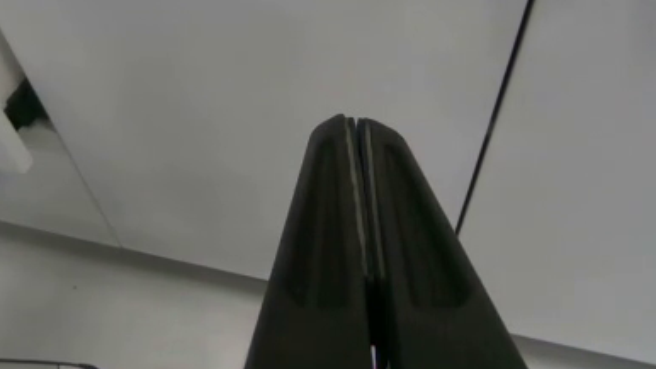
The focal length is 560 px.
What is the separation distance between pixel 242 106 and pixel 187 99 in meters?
0.048

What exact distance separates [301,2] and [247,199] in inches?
10.05

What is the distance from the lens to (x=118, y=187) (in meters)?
0.597

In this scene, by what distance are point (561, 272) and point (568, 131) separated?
20.6cm

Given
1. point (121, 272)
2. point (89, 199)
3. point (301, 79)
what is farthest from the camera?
point (121, 272)

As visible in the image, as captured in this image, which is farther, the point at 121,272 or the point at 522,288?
the point at 121,272

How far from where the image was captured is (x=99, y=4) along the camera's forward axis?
1.286ft

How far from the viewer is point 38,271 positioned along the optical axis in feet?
2.630

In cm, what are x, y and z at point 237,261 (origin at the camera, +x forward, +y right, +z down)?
(68.6, -11.1, 9.4)

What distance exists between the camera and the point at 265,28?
14.99 inches

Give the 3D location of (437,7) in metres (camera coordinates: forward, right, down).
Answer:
(0.345, 0.069, -0.111)

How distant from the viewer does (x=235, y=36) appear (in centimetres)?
39.1

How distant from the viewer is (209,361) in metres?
0.731

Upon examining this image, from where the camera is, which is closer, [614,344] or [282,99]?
[282,99]

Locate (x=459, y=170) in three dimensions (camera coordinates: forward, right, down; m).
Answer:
(0.469, 0.110, -0.012)

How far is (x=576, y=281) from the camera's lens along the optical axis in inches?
22.33

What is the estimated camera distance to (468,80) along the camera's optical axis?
38.9 centimetres

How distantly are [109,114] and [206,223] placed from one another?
6.92 inches

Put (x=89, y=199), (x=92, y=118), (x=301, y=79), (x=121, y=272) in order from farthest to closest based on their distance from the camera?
(x=121, y=272) > (x=89, y=199) > (x=92, y=118) > (x=301, y=79)

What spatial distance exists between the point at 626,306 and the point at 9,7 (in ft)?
2.087

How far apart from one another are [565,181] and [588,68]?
0.387 ft

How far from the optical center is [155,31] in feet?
1.322

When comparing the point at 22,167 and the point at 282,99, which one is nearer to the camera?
the point at 282,99
